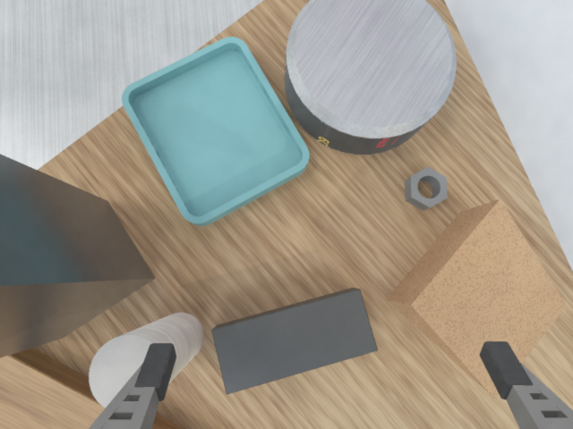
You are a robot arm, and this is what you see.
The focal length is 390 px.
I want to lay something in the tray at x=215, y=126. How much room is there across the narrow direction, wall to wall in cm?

7

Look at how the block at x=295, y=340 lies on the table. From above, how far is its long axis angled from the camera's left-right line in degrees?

15

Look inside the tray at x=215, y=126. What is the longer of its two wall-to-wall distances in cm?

8

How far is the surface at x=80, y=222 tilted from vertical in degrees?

0

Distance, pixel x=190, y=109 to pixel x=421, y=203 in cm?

13

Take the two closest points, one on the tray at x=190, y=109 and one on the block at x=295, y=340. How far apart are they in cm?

5

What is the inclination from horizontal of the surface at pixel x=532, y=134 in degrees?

90

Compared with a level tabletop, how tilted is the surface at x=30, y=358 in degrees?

90

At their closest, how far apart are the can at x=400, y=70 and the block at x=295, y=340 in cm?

7

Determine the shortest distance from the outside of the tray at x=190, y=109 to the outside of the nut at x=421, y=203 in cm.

5

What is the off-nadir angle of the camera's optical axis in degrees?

9

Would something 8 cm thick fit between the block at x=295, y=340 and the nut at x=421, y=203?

Nope

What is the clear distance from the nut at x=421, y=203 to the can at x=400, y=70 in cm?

2

